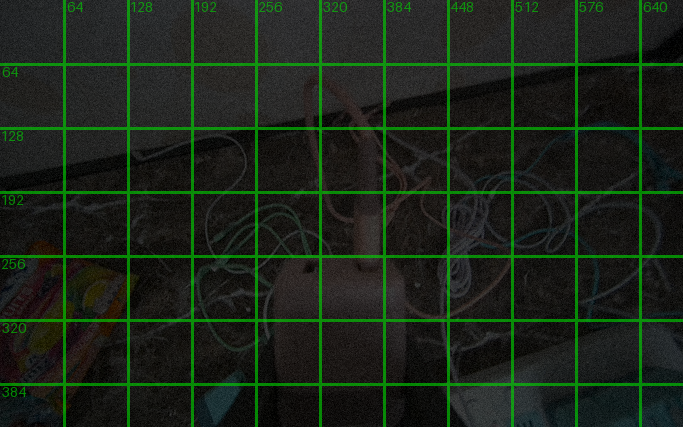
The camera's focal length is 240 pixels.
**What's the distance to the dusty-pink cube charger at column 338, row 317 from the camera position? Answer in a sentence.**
Measured from the camera, the dusty-pink cube charger at column 338, row 317 is 7.0 cm away.

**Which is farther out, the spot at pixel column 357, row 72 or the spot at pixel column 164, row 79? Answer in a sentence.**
Out of the spot at pixel column 357, row 72 and the spot at pixel column 164, row 79, the one further from the camera is the spot at pixel column 357, row 72.

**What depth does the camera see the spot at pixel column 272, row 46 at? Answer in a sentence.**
The camera is separated from the spot at pixel column 272, row 46 by 29.4 cm.

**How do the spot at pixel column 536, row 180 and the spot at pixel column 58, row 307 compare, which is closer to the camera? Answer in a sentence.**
The nearer to the camera, of the spot at pixel column 536, row 180 and the spot at pixel column 58, row 307, is the spot at pixel column 58, row 307.

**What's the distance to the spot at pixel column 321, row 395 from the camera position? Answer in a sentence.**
Along the camera's viewing axis, the spot at pixel column 321, row 395 is 7.3 cm out.

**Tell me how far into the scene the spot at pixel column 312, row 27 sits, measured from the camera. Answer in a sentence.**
Looking through the camera, the spot at pixel column 312, row 27 is about 28.5 cm away.

